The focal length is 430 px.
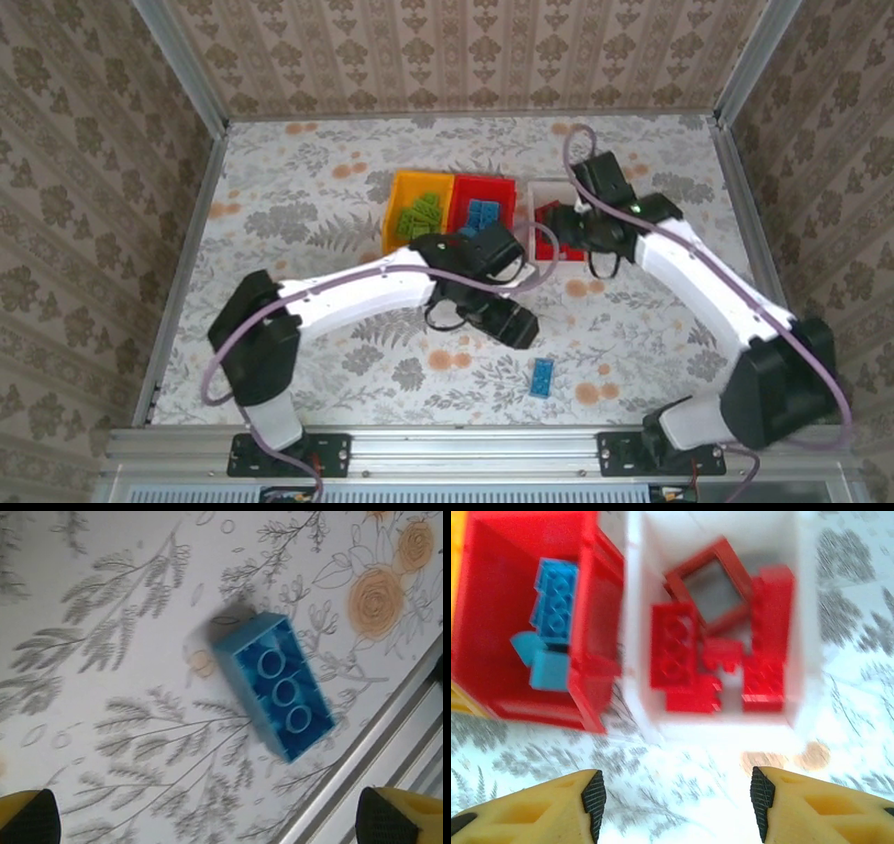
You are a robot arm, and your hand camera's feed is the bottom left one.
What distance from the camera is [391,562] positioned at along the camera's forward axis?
0.771 feet

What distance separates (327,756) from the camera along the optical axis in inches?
9.64

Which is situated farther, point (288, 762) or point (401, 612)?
point (401, 612)

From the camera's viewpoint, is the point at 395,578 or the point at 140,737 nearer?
the point at 140,737

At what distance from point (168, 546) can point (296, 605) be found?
0.07 m

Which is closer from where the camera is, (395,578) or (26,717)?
(26,717)

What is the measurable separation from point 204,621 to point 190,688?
31mm

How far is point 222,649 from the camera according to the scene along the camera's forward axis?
7.40 inches

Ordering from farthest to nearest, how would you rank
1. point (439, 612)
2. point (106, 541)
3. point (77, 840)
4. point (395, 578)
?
point (439, 612) > point (395, 578) > point (77, 840) > point (106, 541)

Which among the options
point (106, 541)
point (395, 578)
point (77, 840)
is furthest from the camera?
point (395, 578)

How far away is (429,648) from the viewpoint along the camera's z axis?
26.4 cm

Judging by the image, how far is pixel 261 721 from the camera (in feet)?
0.65

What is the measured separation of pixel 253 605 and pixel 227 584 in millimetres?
17

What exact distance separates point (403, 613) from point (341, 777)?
0.10 meters

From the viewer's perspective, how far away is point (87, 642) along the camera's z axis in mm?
172

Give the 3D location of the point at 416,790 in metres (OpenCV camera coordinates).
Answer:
(0.125, 0.072, 0.284)

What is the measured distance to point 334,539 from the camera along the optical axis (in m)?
0.21

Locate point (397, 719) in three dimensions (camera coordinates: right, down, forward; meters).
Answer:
(0.106, 0.025, 0.266)

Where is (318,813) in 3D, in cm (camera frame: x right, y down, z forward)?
(5.5, 7.8, 25.3)

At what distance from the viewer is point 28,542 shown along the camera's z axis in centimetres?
15.4

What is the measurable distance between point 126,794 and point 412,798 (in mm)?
139

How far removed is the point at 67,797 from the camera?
0.18 m

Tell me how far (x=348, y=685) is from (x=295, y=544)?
84mm
